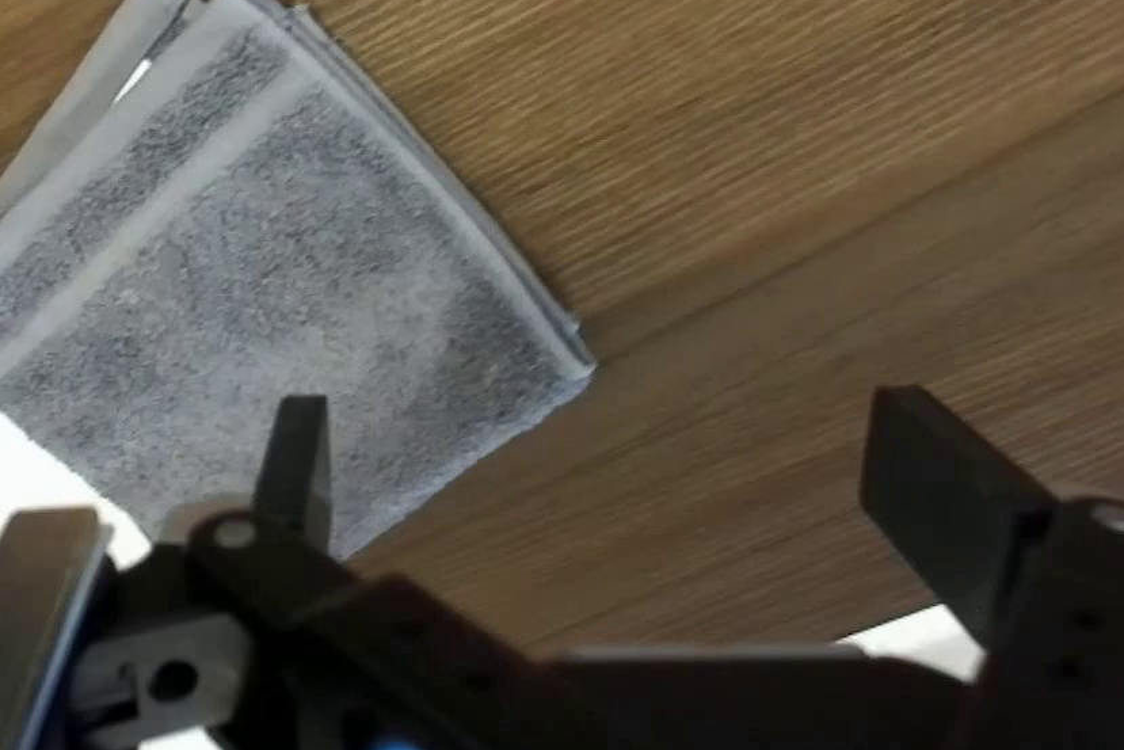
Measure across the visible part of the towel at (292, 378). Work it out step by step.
Physical span ~ 16.1 cm
Opposite edges: (78, 138), (410, 511)
Span in the image = sqrt((410 - 78)**2 + (511 - 138)**2) = 499 px
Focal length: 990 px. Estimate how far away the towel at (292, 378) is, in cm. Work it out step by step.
Depth = focal length * physical span / span in the image = 990 * 16.1 / 499 = 31.9 cm
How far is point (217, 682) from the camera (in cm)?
11.4
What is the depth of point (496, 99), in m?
0.30
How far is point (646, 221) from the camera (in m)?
0.31
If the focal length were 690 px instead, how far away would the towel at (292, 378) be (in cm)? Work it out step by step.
Depth = focal length * physical span / span in the image = 690 * 16.1 / 499 = 22.3 cm
